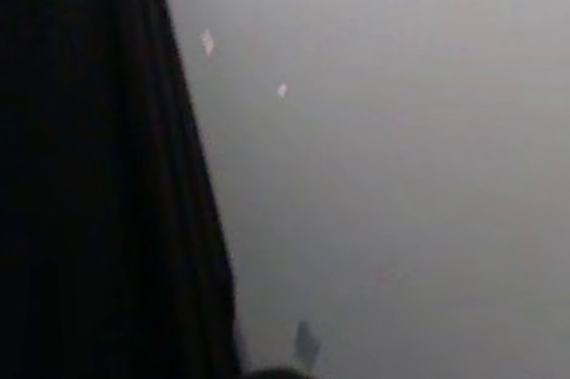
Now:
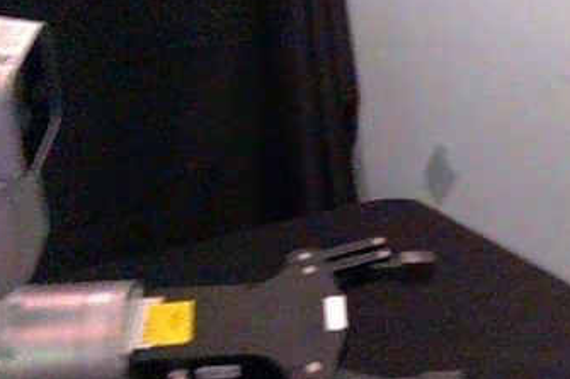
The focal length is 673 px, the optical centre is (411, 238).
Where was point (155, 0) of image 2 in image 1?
[36, 213]
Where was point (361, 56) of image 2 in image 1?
[231, 244]
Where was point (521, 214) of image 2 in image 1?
[373, 376]
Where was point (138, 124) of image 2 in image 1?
[21, 325]
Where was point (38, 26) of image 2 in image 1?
out of view
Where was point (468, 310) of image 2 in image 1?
out of view
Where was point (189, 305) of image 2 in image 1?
out of view
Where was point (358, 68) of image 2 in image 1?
[229, 254]
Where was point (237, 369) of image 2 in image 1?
out of view
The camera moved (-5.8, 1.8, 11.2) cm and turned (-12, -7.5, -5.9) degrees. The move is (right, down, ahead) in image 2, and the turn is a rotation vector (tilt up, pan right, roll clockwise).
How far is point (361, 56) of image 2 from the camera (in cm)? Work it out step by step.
In image 1: (231, 244)
Lens distortion: small
Corrected for the turn = (231, 244) rotated by (12, 7.5, 5.9) degrees = (327, 89)
Parallax in x = 327 - 361 = -34 px
Pixels from centre = 327 - 411 = -84 px
Depth = (focal length × move right - pixels from centre × move ahead) / parallax = (673 × (-5.8) - (-84) × 11.2) / (-34) = (-3903.4 - (-940.8)) / (-34) = -2962.6 / (-34) = 87.1 cm
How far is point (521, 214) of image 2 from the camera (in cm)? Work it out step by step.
In image 1: (373, 376)
Lens distortion: small
Corrected for the turn = (373, 376) rotated by (12, 7.5, 5.9) degrees = (455, 233)
Parallax in x = 455 - 521 = -66 px
Pixels from centre = 455 - 411 = 44 px
Depth = (focal length × move right - pixels from centre × move ahead) / parallax = (673 × (-5.8) - 44 × 11.2) / (-66) = (-3903.4 - 492.8) / (-66) = -4396.2 / (-66) = 66.6 cm
